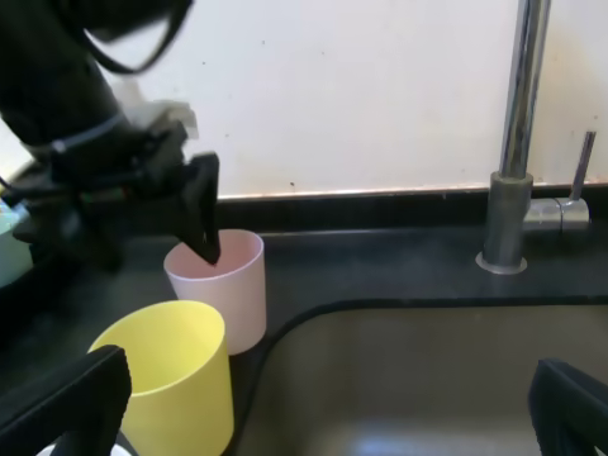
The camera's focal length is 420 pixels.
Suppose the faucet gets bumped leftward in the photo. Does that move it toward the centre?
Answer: yes
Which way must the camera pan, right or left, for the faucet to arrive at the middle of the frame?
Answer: right
